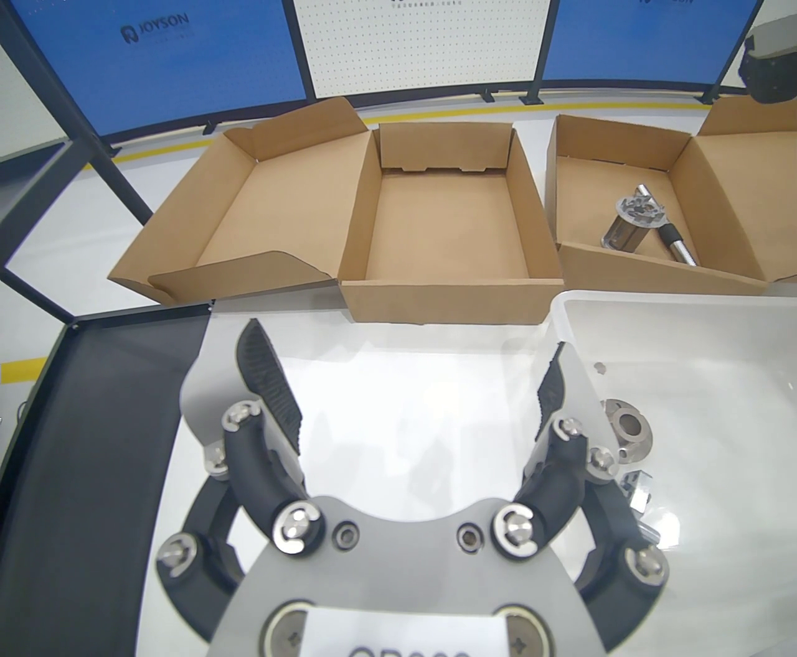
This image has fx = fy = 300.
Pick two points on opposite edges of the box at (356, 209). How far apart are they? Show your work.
Actual size ≈ 45.5 cm
Edges: (170, 194), (546, 226)
Apparent size = sqrt((546 - 170)^2 + (226 - 194)^2) = 377 px
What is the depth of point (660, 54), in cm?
154.5
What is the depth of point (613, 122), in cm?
43.1
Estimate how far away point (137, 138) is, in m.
1.559
